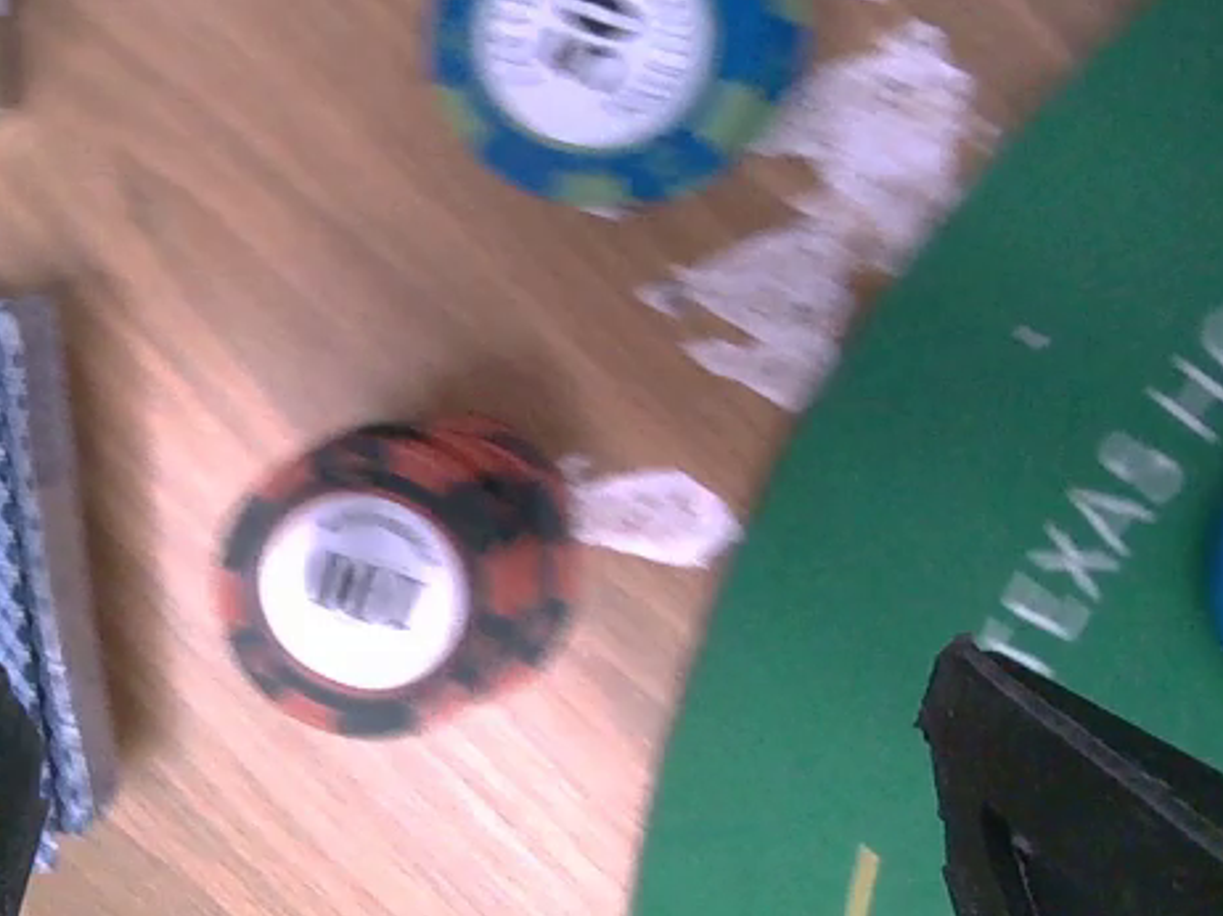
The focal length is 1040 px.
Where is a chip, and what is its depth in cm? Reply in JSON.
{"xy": [395, 565], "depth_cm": 13.3}
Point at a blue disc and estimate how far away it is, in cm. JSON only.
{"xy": [618, 11], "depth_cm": 12.2}
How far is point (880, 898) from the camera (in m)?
0.17
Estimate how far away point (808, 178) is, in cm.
16.4
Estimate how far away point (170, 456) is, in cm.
17.8
